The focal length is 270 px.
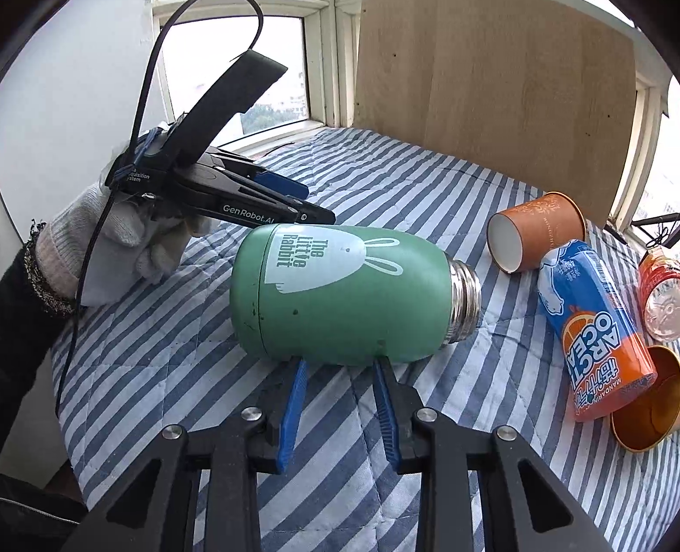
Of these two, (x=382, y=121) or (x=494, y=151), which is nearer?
(x=494, y=151)

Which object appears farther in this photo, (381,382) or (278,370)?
(278,370)

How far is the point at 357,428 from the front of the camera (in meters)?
0.12

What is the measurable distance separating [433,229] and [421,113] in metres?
0.33

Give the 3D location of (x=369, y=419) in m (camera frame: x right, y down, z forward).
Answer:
(0.015, 0.075, 0.125)

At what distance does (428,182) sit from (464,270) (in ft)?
0.79

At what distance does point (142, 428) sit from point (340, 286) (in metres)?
0.15

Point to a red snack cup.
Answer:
(665, 297)

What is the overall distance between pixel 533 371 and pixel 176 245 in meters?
0.27

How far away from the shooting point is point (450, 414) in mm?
123

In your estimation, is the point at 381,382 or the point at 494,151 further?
the point at 494,151

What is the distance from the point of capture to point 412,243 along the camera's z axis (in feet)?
0.42

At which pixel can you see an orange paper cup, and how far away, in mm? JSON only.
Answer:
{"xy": [533, 230], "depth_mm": 170}

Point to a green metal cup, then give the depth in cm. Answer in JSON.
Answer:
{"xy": [342, 293], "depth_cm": 11.3}

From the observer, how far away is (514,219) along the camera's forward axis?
0.18 m

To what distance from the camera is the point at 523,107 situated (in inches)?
11.76

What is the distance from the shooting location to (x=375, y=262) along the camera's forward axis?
0.12 meters

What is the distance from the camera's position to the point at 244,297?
0.11m

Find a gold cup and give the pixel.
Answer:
(650,401)

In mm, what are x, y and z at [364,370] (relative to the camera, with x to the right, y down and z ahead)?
(14, 54, 148)

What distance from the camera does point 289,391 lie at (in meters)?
0.09
